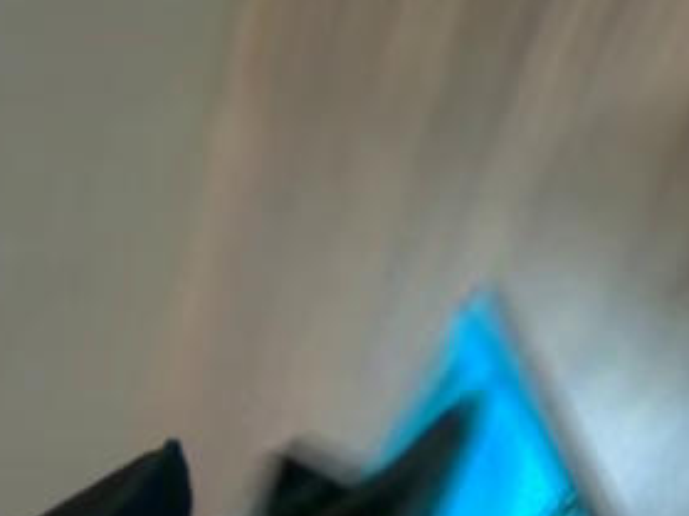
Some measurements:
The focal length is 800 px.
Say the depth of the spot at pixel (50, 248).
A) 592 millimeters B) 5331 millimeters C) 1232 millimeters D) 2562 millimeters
A

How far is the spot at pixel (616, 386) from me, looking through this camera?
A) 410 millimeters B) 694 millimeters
A

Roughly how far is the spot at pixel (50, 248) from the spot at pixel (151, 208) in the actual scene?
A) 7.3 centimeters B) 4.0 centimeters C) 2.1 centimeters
A

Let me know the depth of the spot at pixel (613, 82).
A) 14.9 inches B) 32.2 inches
A

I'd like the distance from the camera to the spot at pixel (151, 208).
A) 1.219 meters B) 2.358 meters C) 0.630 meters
C

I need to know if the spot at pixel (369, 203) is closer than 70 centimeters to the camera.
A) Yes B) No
A

